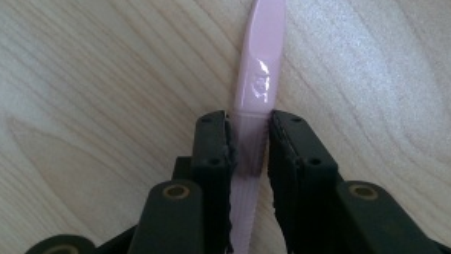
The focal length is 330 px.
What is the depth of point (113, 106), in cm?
11.5
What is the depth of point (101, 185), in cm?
12.2
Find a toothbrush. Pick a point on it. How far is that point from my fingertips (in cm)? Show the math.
Where the fingertips would meet: pixel (245, 138), depth ≈ 11.2 cm
Toothbrush: pixel (266, 25), depth ≈ 10.6 cm
Ahead = object depth - fingertip depth = 10.6 - 11.2 = -0.6 cm
Right of the fingertips ≈ 0.6 cm
Down from the fingertips ≈ -3.6 cm
Total distance = √(ahead² + right² + down²) = √((-0.6)² + 0.6² + (-3.6)²) = 3.7 cm
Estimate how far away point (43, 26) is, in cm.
11.0
